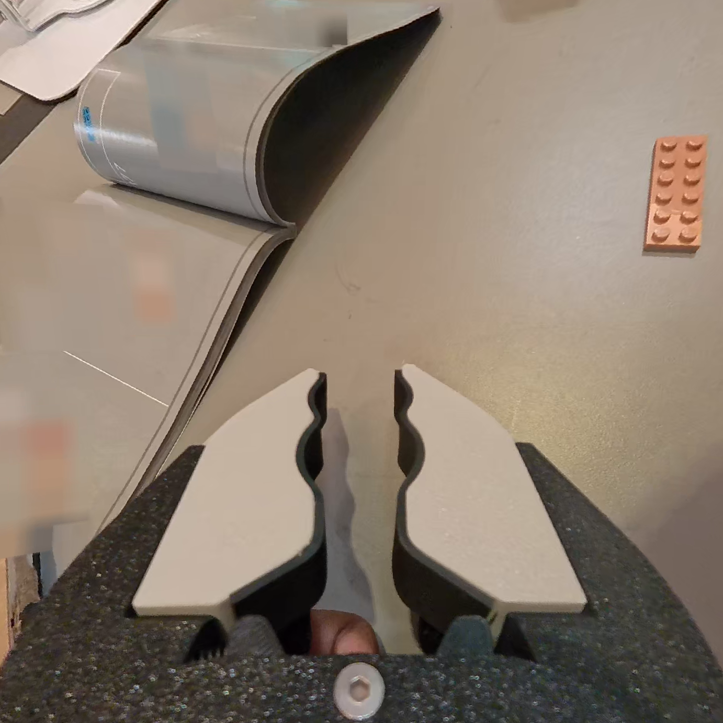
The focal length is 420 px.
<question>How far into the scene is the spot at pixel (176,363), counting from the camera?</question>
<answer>Approximately 18.3 centimeters</answer>
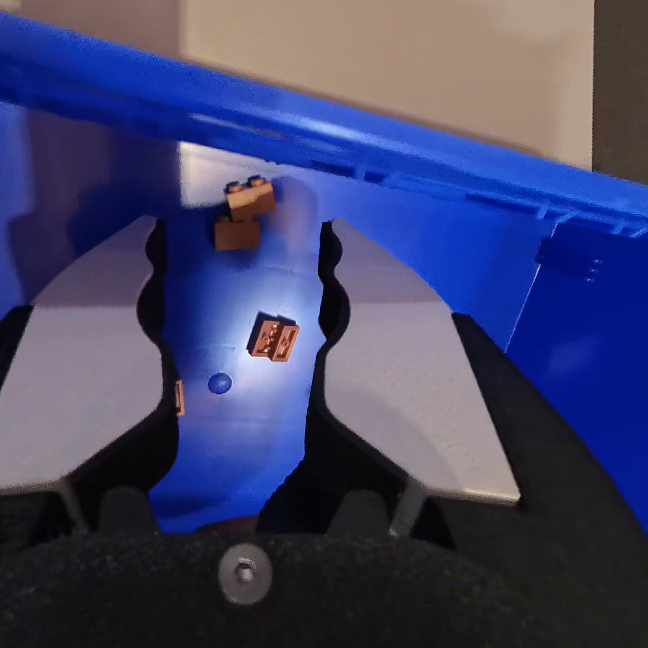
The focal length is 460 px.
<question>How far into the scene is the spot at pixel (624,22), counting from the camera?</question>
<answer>Approximately 18.5 centimeters</answer>
